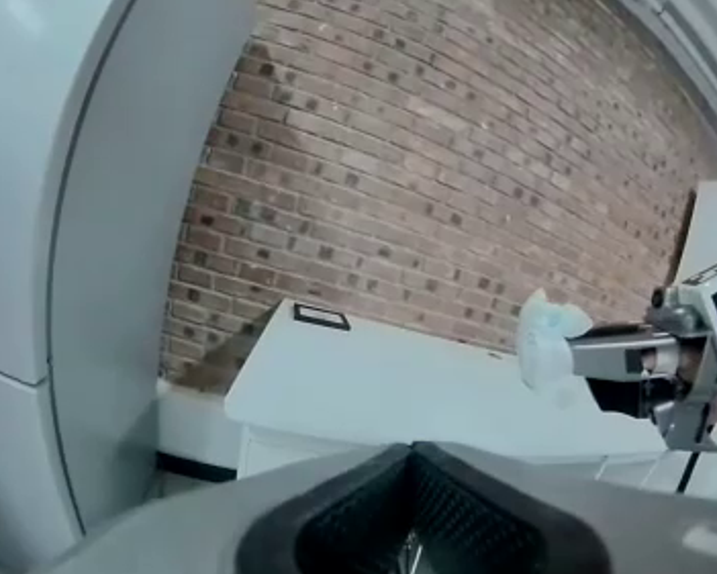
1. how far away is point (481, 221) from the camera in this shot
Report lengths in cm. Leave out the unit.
100.0
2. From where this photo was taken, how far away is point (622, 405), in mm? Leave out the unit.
206
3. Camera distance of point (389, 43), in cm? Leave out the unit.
84.0
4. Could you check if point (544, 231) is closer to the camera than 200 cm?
yes
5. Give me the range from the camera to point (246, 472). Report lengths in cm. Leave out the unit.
46.4
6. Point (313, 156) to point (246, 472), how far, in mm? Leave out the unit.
820
